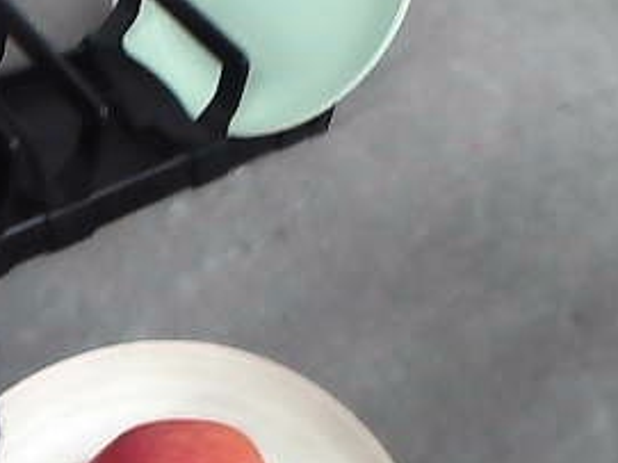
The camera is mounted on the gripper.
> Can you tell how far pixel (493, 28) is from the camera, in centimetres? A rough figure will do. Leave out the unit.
76
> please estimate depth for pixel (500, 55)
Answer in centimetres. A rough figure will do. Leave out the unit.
73
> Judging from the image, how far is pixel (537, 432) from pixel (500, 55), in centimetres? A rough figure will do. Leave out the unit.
31
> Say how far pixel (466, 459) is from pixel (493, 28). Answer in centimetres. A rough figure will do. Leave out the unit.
37
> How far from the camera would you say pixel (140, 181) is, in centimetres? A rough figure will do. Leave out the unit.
55
